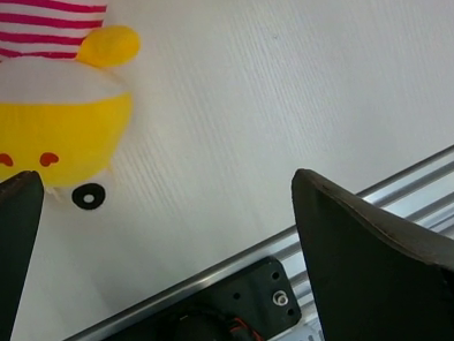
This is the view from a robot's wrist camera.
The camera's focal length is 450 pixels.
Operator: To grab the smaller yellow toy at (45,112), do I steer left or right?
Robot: Left.
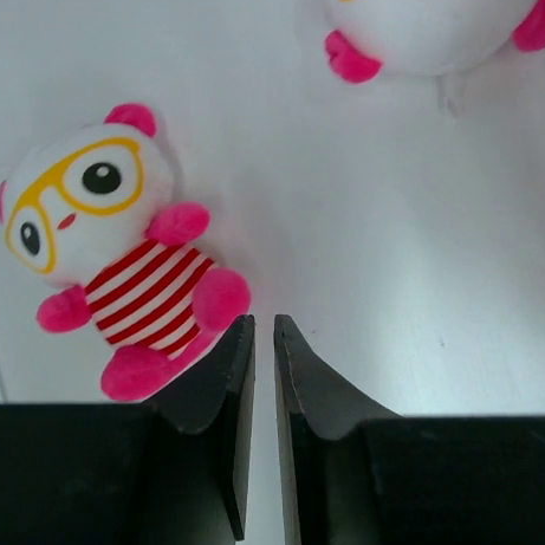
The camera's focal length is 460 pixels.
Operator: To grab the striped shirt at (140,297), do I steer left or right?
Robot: Left.
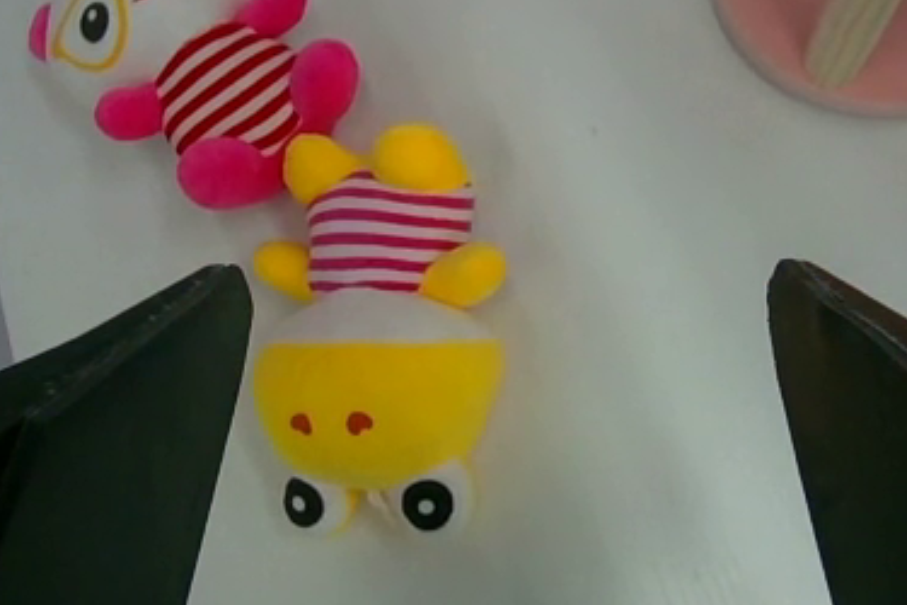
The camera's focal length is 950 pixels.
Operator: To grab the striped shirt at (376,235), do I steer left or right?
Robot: Left.
